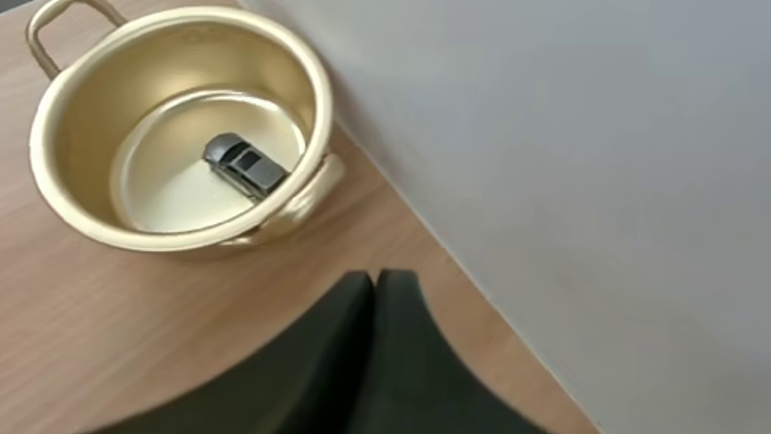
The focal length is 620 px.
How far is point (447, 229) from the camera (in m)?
0.374
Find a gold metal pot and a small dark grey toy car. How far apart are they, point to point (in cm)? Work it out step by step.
Gold metal pot: at (267, 67), depth ≈ 40.2 cm
Small dark grey toy car: at (244, 164), depth ≈ 37.8 cm
Gap across the image ≈ 6.2 cm
Depth gap = 40.2 - 37.8 = 2.4 cm
Distance = √(gap across the image² + depth gap²) = √(6.2² + 2.4²) = 6.6 cm
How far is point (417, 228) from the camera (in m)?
0.402
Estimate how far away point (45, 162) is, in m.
0.327
